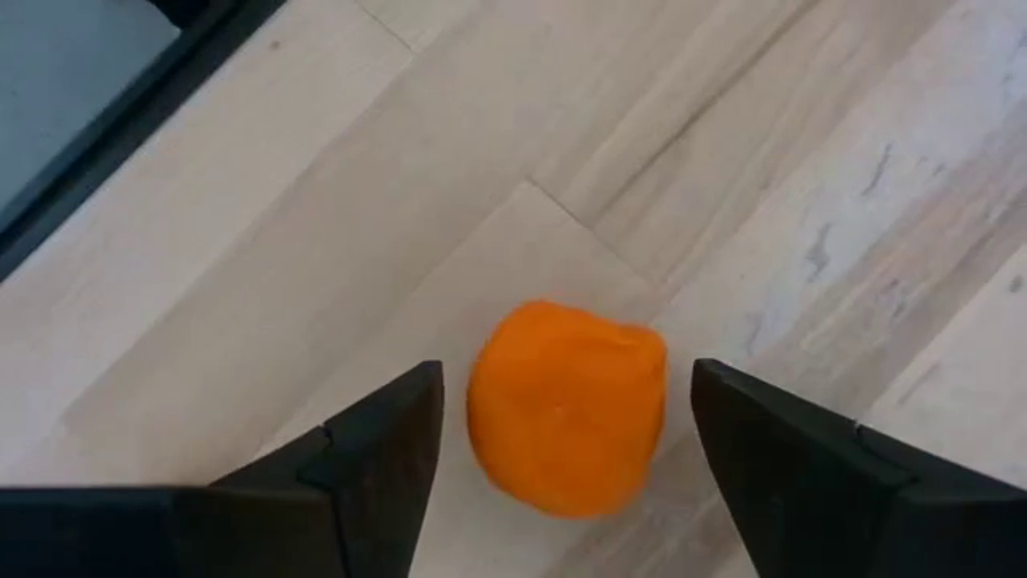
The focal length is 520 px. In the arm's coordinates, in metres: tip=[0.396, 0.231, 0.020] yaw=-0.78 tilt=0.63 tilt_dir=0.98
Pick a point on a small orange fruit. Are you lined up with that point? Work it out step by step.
Small orange fruit: at (565, 408)
Where the gripper would land, going straight down: (566, 377)
Gap right in the image ≈ 0.000 m
Gap up in the image ≈ -0.007 m
Image right, in the arm's axes = (cos(yaw), sin(yaw)) = (cos(-0.78), sin(-0.78)) = (0.711, -0.703)
Image up, in the arm's axes = (-sin(yaw), cos(yaw)) = (0.703, 0.711)
Move = gap right × image right + gap up × image up = 0.000 × (0.711, -0.703) + (-0.007) × (0.703, 0.711) = (-0.005, -0.005) m
New position = tip + move = (0.396, 0.231) + (-0.005, -0.005) = (0.391, 0.226) m
Length of the move = √((-0.005)² + (-0.005)²) = 0.007 m
Lined up (within 0.02 m)? 0.007 < 0.02, so yes
